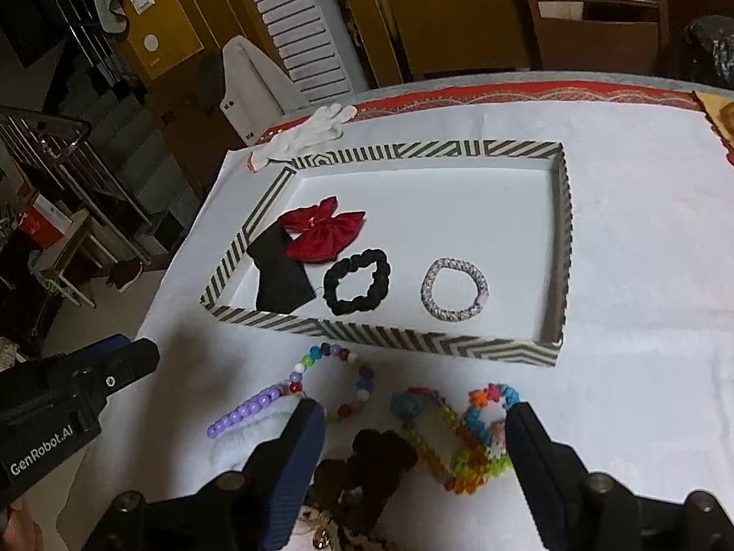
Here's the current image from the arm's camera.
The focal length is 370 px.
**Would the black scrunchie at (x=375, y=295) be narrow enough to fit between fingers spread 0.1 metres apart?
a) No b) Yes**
b) Yes

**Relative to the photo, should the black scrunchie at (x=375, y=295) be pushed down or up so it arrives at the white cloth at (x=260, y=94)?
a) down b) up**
b) up

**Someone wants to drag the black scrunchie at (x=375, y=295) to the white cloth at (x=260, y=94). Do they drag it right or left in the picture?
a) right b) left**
b) left

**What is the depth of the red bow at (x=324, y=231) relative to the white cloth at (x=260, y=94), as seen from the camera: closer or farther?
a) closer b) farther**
a) closer

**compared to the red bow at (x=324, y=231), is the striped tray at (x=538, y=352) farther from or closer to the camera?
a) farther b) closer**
b) closer

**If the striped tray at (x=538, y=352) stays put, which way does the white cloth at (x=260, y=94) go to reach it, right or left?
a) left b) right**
b) right

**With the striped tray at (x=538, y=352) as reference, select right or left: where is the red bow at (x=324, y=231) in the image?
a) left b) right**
a) left

